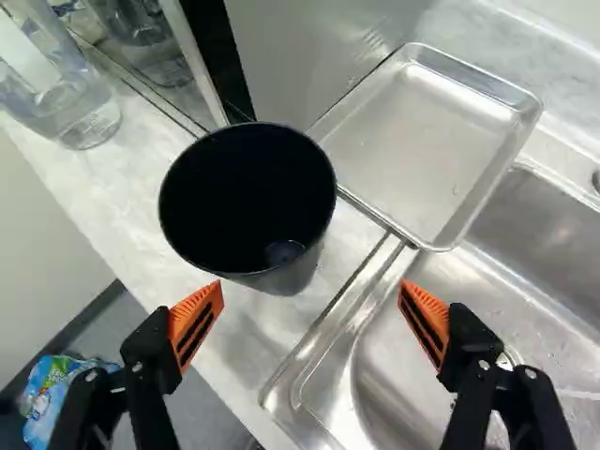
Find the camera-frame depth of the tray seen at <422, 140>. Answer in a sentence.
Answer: The photo places the tray seen at <422, 140> at a depth of 12.7 in.
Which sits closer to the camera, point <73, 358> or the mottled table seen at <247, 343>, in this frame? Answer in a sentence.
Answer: Of point <73, 358> and the mottled table seen at <247, 343>, the lower depth value goes to the mottled table seen at <247, 343>.
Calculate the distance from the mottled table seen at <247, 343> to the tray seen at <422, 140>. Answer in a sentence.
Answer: The actual distance between the mottled table seen at <247, 343> and the tray seen at <422, 140> is close to 14.0 in.
